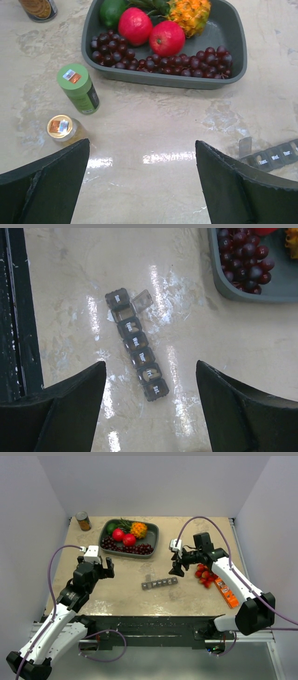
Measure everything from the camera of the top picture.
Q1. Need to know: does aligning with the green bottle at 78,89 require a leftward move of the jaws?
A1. Yes

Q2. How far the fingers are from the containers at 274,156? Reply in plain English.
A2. Straight-line range from the fingertips to the containers at 274,156: 32.6 centimeters.

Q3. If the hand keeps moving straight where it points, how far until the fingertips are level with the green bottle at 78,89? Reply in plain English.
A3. The forward offset of the green bottle at 78,89 from the gripper's fingertips along the approach axis is 13.7 centimeters.

